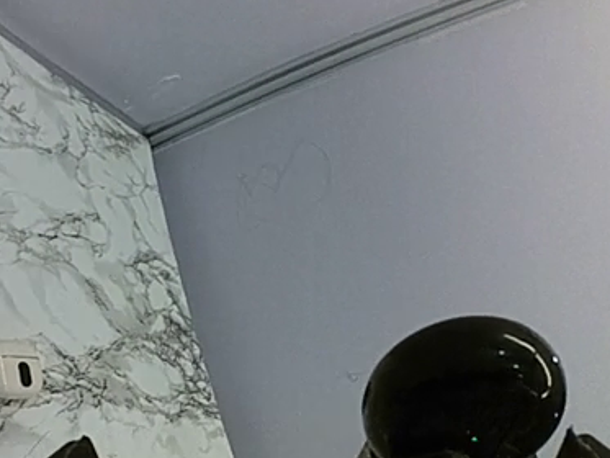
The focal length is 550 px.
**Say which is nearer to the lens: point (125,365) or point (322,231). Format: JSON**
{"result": "point (125,365)"}

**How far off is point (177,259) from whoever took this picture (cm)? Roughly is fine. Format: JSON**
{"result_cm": 83}

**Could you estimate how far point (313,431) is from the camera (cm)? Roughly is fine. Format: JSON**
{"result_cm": 72}

